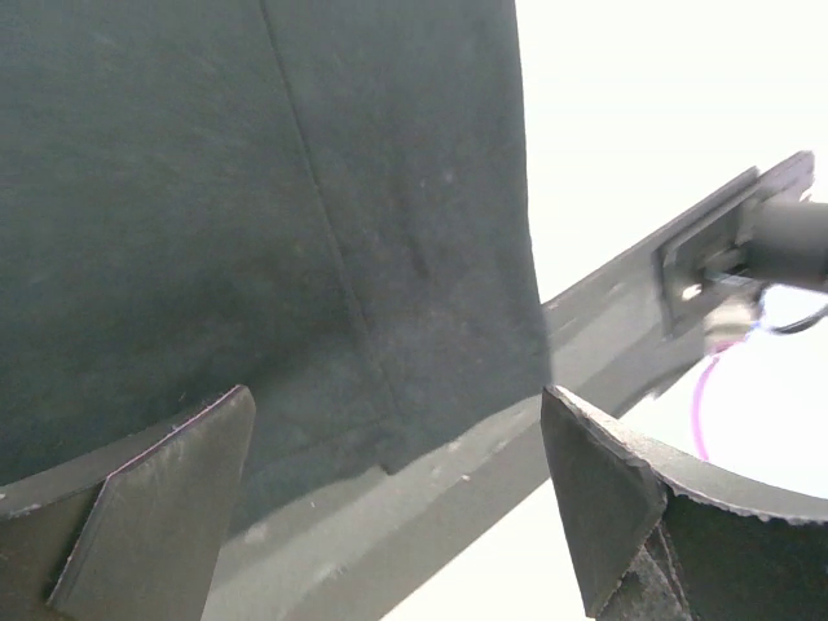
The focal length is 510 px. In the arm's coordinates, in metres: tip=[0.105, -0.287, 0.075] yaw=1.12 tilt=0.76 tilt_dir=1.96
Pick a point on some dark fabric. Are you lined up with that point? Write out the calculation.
Dark fabric: at (265, 197)
Going straight down, the gripper lands at: (312, 334)
Gap right in the picture ≈ -0.014 m
Gap up in the picture ≈ 0.053 m
Picture right, in the arm's axes = (cos(yaw), sin(yaw)) = (cos(1.12), sin(1.12)) = (0.436, 0.900)
Picture up, in the arm's axes = (-sin(yaw), cos(yaw)) = (-0.900, 0.436)
Move = gap right × picture right + gap up × picture up = -0.014 × (0.436, 0.900) + 0.053 × (-0.900, 0.436) = (-0.054, 0.011) m
New position = tip + move = (0.105, -0.287) + (-0.054, 0.011) = (0.051, -0.276) m
Distance to move = √((-0.054)² + 0.011²) = 0.055 m
Lined up (within 0.02 m)? 0.055 ≥ 0.02, so no
